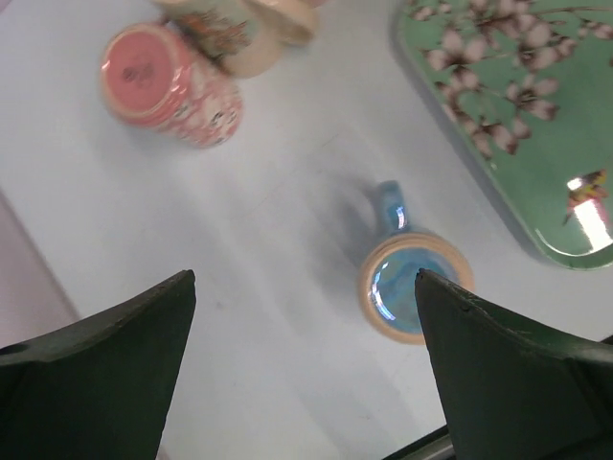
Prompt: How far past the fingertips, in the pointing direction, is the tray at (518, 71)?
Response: roughly 25.2 cm

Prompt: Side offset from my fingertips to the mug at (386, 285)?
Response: 5.8 cm right

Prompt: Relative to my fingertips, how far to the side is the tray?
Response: 19.6 cm right

